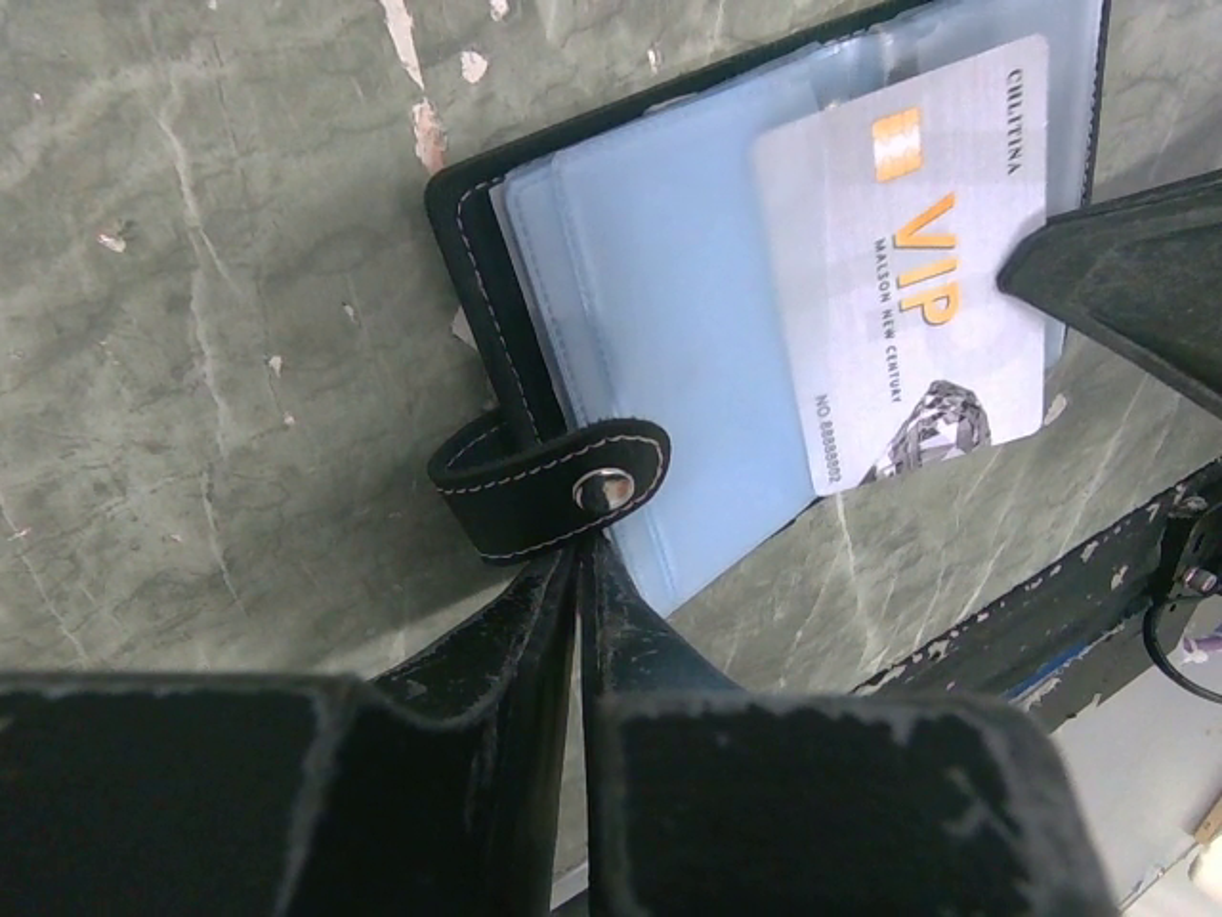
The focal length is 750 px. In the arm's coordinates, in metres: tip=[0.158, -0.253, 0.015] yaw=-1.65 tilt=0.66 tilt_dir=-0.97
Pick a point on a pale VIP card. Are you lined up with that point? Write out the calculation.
Pale VIP card: at (902, 191)
Where the gripper would land, going straight down: (591, 534)
Gap right in the image ≈ 0.061 m
Gap up in the image ≈ 0.066 m
Image right, in the arm's axes = (cos(yaw), sin(yaw)) = (cos(-1.65), sin(-1.65)) = (-0.079, -0.997)
Image up, in the arm's axes = (-sin(yaw), cos(yaw)) = (0.997, -0.079)
Move = gap right × image right + gap up × image up = 0.061 × (-0.079, -0.997) + 0.066 × (0.997, -0.079) = (0.061, -0.066) m
Target = tip + move = (0.158, -0.253) + (0.061, -0.066) = (0.219, -0.319) m
Length of the move = √(0.061² + (-0.066)²) = 0.090 m
Lined up (within 0.02 m)? 0.090 ≥ 0.02, so no
